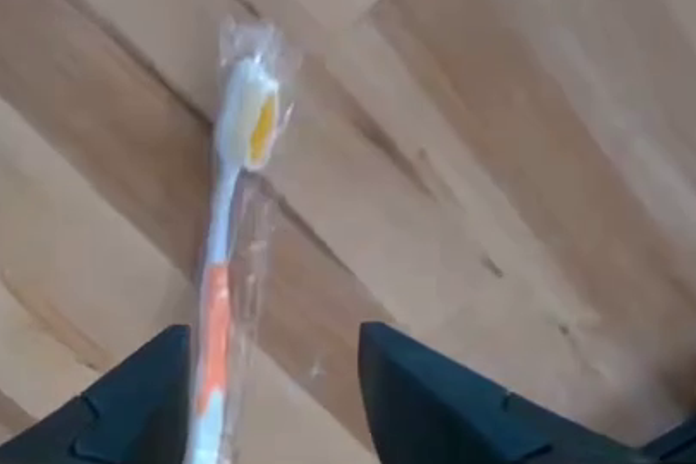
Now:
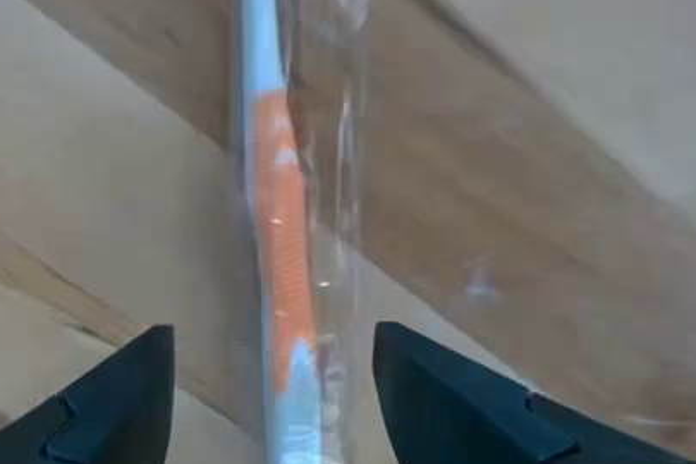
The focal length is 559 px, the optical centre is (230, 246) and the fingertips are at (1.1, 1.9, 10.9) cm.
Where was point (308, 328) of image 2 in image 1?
[221, 382]
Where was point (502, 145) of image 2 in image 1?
[335, 301]
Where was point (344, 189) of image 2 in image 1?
[251, 312]
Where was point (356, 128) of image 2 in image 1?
[261, 283]
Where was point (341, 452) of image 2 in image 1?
[229, 453]
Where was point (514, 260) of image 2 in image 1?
[338, 359]
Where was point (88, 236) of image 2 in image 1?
[102, 313]
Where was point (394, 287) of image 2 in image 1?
[272, 364]
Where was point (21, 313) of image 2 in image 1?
[49, 351]
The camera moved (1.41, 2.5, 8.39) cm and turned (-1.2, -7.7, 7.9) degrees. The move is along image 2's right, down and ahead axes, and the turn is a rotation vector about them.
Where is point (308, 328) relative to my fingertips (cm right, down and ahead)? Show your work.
Match in image 1: (221, 382)
Lens distortion: small
Corrected for the turn = (221, 382) rotated by (1.2, 7.7, -7.9) degrees = (314, 366)
Parallax in y = 366 - 328 = 38 px
Pixels from centre = 366 - 246 = 120 px
Depth = (focal length * move down - pixels from centre * move ahead) / parallax = (559 * 2.5 - 120 * 8.39) / 38 = (1397.5 - 1006.8) / 38 = 390.7 / 38 = 10.3 cm
Right of the camera = (x - centre x) * depth / focal length = (308 - 230) * 10.3 / 559 = 1.4 cm
Down from the camera = (y - centre y) * depth / focal length = (328 - 246) * 10.3 / 559 = 1.5 cm
From the fingertips = (right, down, depth) - fingertips = (1.4, 1.5, 10.3) - (1.1, 1.9, 10.9) = (0.3, -0.4, -0.6) cm
Between the fingers? yes
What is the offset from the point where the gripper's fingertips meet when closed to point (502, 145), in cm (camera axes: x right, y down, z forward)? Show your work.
Match in image 1: (335, 301)
Lens distortion: small
Corrected for the turn = (335, 301) rotated by (1.2, 7.7, -7.9) degrees = (421, 270)
Parallax in y = 270 - 145 = 125 px
Pixels from centre = 270 - 246 = 24 px
Depth = (focal length * move down - pixels from centre * move ahead) / parallax = (559 * 2.5 - 24 * 8.39) / 125 = (1397.5 - 201.36) / 125 = 1196.14 / 125 = 9.6 cm
Right of the camera = (x - centre x) * depth / focal length = (502 - 230) * 9.6 / 559 = 4.7 cm
Down from the camera = (y - centre y) * depth / focal length = (145 - 246) * 9.6 / 559 = -1.7 cm
From the fingertips = (right, down, depth) - fingertips = (4.7, -1.7, 9.6) - (1.1, 1.9, 10.9) = (3.6, -3.6, -1.3) cm
Between the fingers? no
